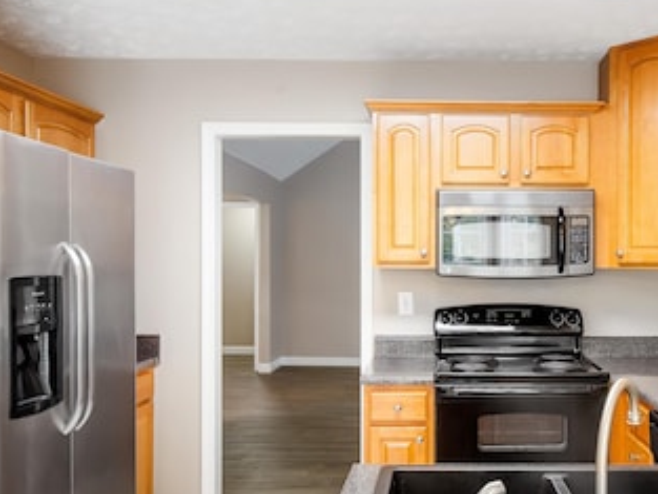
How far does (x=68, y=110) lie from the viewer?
3357mm

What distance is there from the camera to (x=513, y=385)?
9.15 feet

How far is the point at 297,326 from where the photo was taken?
8515 mm

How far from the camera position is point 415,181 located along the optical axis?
3.16 metres

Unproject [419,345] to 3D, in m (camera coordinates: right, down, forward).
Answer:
(0.49, 0.52, 3.45)

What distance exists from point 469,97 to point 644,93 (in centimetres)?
88

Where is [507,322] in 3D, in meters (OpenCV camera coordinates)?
(0.93, 0.39, 3.32)

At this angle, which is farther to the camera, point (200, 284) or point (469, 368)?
point (200, 284)

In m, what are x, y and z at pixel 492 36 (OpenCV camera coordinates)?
(0.76, -0.96, 2.96)

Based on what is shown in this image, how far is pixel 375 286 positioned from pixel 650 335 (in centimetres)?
147

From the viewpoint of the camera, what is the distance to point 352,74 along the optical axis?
3489mm

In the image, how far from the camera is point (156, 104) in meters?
3.64

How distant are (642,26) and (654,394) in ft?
5.12

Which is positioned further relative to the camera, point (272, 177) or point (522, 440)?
point (272, 177)

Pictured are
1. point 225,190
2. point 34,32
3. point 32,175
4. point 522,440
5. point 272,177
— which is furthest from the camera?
point 272,177

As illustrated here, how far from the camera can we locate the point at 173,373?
11.8 feet

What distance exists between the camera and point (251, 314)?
364 inches

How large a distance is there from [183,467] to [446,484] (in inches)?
94.2

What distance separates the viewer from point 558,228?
299 cm

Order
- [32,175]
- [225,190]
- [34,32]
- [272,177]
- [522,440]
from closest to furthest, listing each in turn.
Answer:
[32,175], [522,440], [34,32], [225,190], [272,177]

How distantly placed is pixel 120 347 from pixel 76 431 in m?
0.40

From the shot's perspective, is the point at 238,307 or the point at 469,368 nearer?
the point at 469,368

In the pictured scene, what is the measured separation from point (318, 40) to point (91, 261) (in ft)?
4.76
